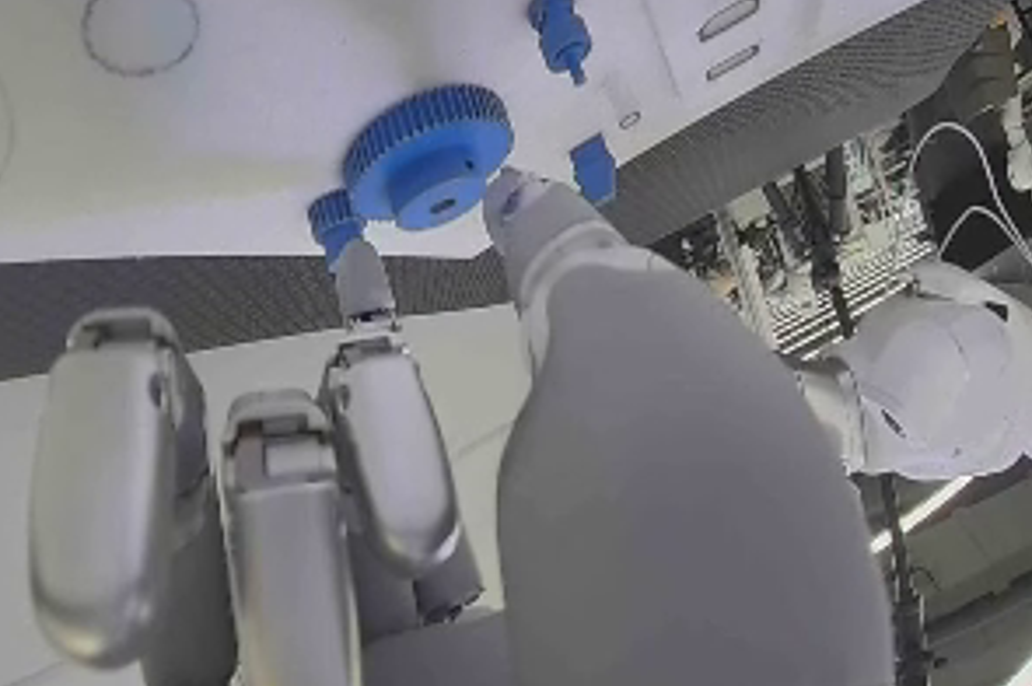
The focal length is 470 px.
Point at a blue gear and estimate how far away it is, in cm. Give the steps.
Location: (428, 155)
Edges: (352, 198), (508, 120)
Apparent span = √((508 − 352)² + (198 − 120)²) = 174 px
Real span ≈ 5.7 cm
Distance = focal length × real span ÷ apparent span = 470 × 5.7 ÷ 174 = 15.4 cm
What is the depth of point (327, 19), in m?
0.095
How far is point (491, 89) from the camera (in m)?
0.153
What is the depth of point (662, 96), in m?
0.207
